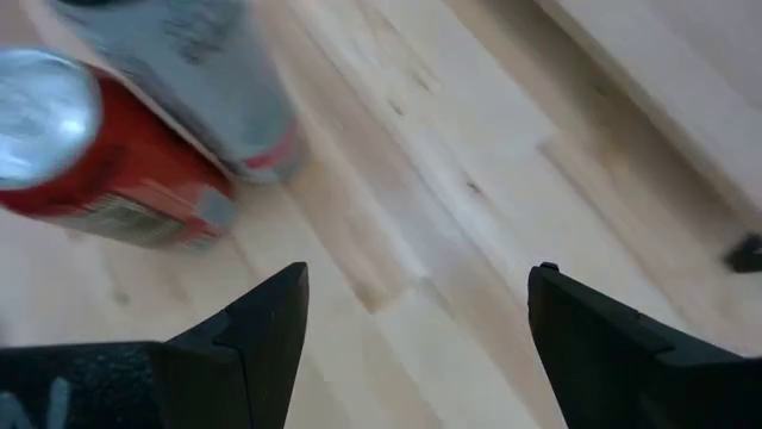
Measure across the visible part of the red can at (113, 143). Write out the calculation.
Physical span ≈ 6.1 cm
Edges: (90, 233), (127, 91)
Span in the image = √((127 − 90)² + (233 − 91)²) = 147 px
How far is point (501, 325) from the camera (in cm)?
23.1
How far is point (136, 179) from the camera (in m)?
0.15
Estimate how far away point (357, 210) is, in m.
0.25
